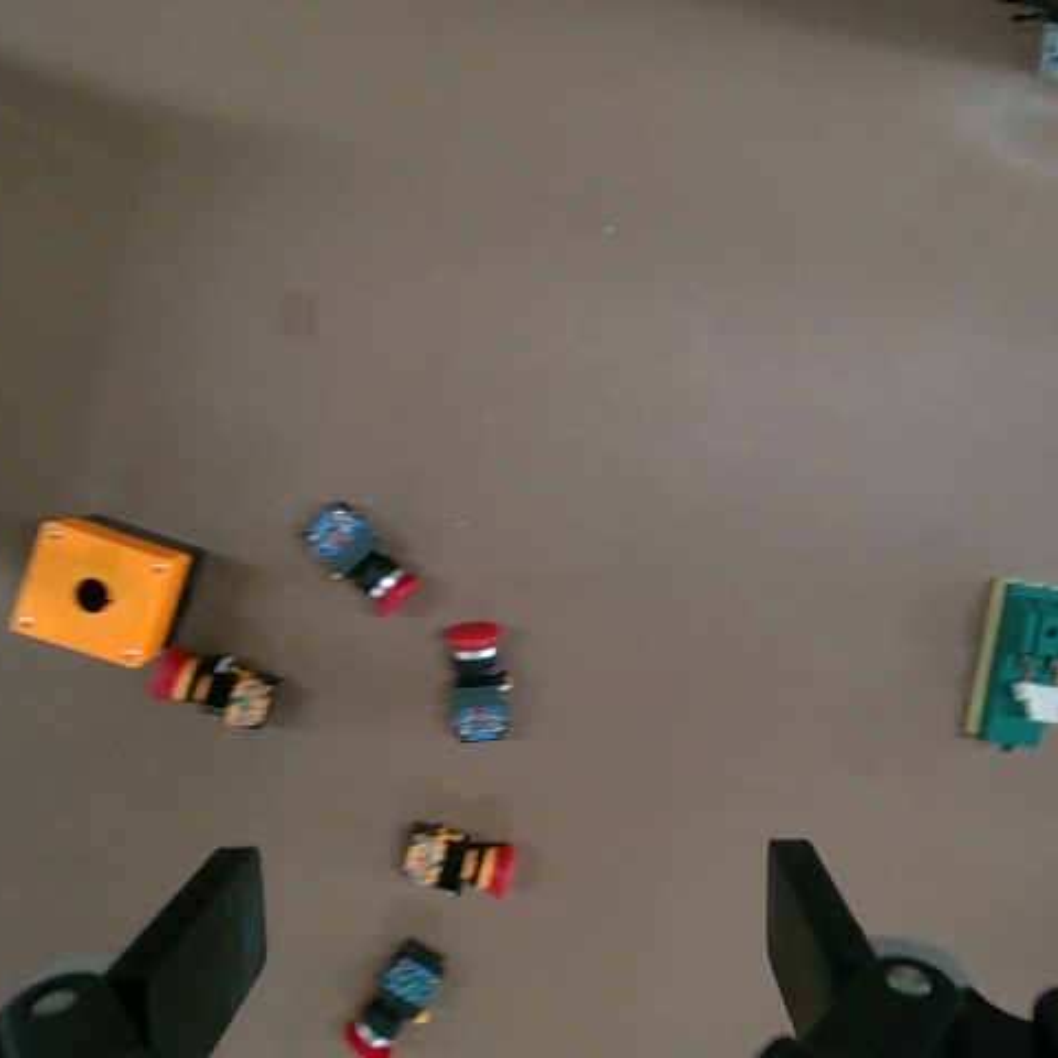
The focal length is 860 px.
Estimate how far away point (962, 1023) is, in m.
0.10
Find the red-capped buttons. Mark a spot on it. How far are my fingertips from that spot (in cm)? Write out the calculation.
Where the fingertips would meet: at (519, 861), depth ≈ 16.4 cm
Red-capped buttons: at (457, 860), depth ≈ 59.4 cm
Ahead = object depth − fingertip depth = 59.4 − 16.4 = 43.0 cm
Right of the fingertips ≈ -7.0 cm
Down from the fingertips ≈ 16.2 cm
Distance = √(ahead² + right² + down²) = √(43.0² + (-7.0)² + 16.2²) = 46.5 cm
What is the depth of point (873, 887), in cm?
65.1
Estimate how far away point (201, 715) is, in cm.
58.9
